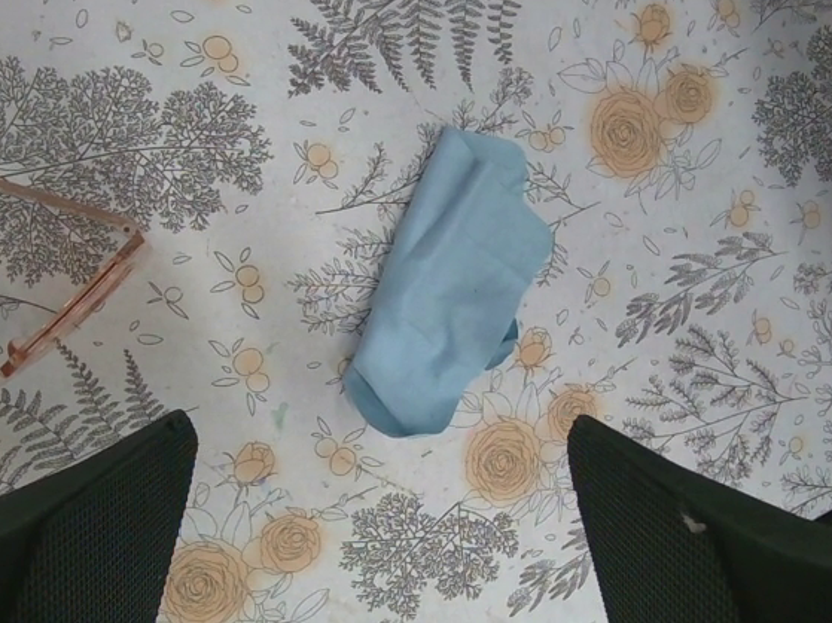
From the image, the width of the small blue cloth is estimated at 6.4 cm.
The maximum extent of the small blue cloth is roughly 14.6 cm.
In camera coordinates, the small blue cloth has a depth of 28.9 cm.
